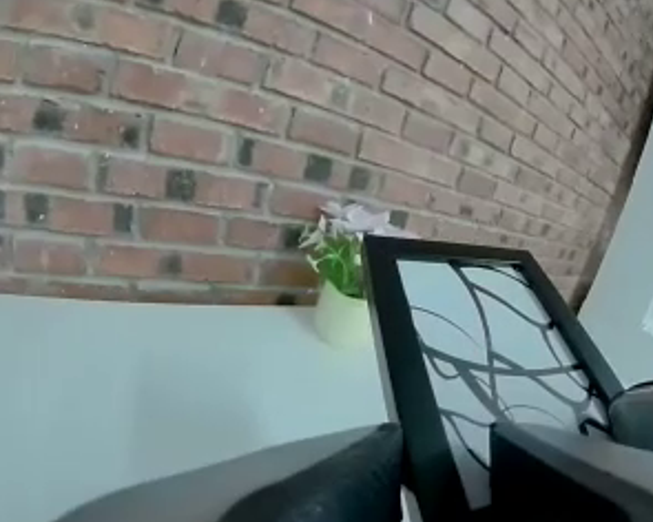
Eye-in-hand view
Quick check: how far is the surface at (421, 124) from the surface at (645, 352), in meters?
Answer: Approx. 1.077 meters.
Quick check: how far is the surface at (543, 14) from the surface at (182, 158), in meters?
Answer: Approx. 0.765 meters.
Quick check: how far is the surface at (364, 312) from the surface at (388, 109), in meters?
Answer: Approx. 0.334 meters.
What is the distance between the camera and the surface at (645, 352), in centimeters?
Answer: Approx. 76.6 centimeters.
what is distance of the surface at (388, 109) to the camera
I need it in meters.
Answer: Approx. 0.526 meters.
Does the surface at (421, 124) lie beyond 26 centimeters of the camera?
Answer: Yes.
